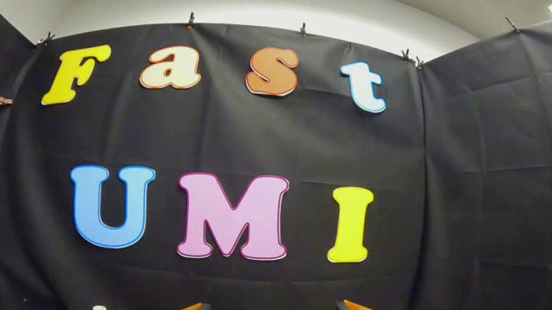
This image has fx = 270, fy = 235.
Estimate how far from the lens the surface at <341, 13> is. In centimetres, please.
111.0 cm
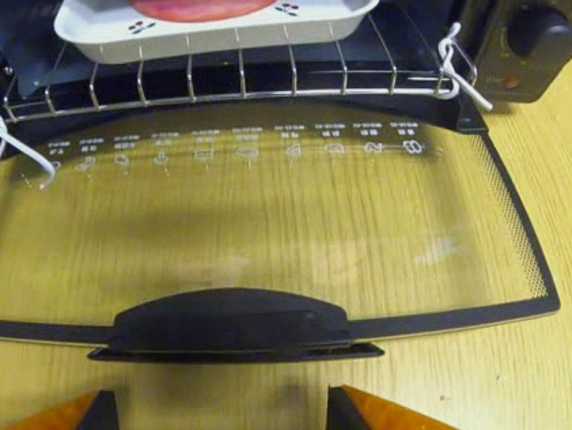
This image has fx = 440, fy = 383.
Estimate how far from the lens the white tray at <219, 4> is. In centimetres, please.
18.0 cm
